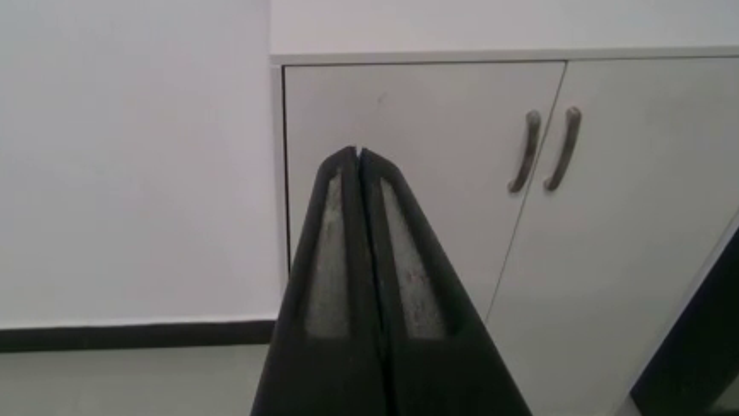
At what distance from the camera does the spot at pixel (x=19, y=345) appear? 96.6 cm
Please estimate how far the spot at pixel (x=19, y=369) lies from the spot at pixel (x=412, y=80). 93.7 cm
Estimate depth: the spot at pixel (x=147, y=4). 62.4 cm
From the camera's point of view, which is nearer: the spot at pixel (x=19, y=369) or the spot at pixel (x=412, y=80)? the spot at pixel (x=412, y=80)
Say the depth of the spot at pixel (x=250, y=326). 101.7 cm
